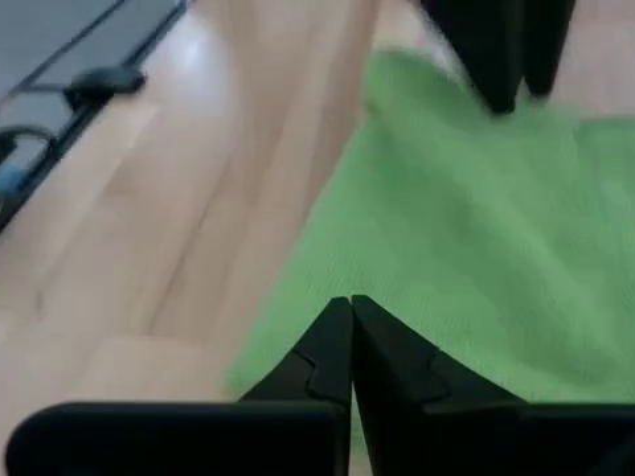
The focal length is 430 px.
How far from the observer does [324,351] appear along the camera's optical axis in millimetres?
74

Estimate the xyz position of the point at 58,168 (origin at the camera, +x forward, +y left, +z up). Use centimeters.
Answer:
(25.7, 15.8, 4.2)

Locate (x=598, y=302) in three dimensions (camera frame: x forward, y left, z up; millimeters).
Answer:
(170, -110, -25)

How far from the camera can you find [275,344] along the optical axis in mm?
170

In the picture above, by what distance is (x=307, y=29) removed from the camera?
1.174 ft

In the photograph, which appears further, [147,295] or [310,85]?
[310,85]

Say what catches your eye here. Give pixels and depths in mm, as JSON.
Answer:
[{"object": "towel", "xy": [516, 238], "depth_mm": 188}]

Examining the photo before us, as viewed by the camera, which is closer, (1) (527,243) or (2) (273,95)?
(1) (527,243)

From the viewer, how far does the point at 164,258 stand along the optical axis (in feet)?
0.671

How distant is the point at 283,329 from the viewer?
0.568ft

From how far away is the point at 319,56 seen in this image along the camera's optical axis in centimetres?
32.7

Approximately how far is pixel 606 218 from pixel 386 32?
22.8cm

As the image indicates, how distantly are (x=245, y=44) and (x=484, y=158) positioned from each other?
225mm

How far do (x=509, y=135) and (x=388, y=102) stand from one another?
70 mm

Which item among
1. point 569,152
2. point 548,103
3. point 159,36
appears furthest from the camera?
point 159,36

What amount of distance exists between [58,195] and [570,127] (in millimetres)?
287

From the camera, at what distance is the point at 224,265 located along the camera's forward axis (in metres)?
0.200

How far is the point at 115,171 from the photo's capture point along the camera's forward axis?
9.90 inches
